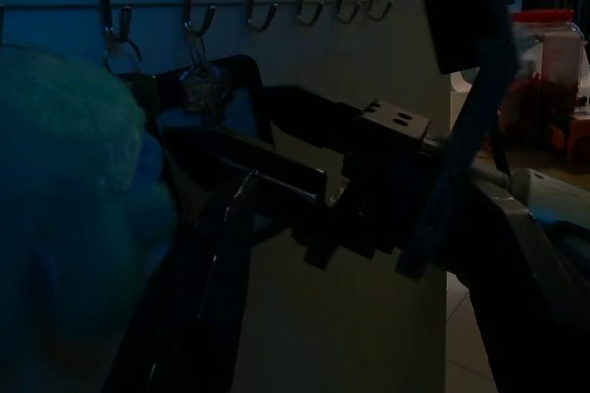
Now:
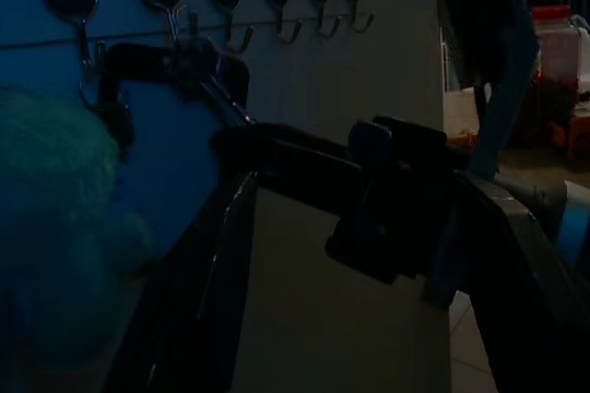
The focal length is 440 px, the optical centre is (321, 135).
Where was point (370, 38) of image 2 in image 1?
[386, 27]
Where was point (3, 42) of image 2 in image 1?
[26, 1]
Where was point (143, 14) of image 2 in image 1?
out of view
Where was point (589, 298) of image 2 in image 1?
on the gripper
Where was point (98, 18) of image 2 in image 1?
out of view
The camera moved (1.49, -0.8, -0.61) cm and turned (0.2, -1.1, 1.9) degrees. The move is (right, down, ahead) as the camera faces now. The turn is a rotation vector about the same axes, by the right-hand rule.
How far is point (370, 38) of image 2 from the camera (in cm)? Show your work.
Match in image 1: (386, 27)
Lens distortion: small
Corrected for the turn = (386, 27) rotated by (-0.2, 1.1, -1.9) degrees = (391, 26)
Shift in x = 391 − 370 = 21 px
Pixels from centre = 391 − 321 = 70 px
Depth = (focal length × move right − pixels from centre × move ahead) / shift = (440 × 1.49 − 70 × (-0.61)) / 21 = (655.6 − (-42.7)) / 21 = 698.3 / 21 = 33.3 cm
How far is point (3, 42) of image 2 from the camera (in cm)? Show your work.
Match in image 1: (26, 1)
Lens distortion: small
Corrected for the turn = (26, 1) rotated by (-0.2, 1.1, -1.9) degrees = (34, 14)
Shift in x = 34 − 3 = 31 px
Pixels from centre = 34 − 321 = -287 px
Depth = (focal length × move right − pixels from centre × move ahead) / shift = (440 × 1.49 − (-287) × (-0.61)) / 31 = (655.6 − 175.07) / 31 = 480.53 / 31 = 15.5 cm
